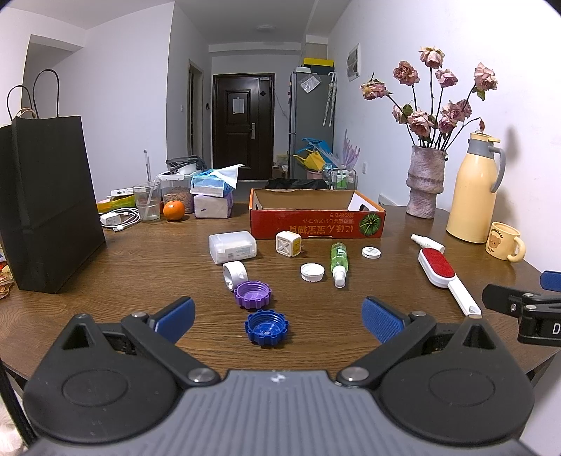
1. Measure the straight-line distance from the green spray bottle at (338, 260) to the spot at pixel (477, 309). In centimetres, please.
They're about 25.9 centimetres apart.
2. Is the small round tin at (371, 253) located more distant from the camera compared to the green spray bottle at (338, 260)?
Yes.
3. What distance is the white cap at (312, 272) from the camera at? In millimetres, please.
Looks like 443 millimetres.
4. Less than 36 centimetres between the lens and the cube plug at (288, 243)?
No.
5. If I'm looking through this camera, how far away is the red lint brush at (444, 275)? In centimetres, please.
Somewhere near 40.2 centimetres.
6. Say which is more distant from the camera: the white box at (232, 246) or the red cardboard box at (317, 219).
I think the red cardboard box.
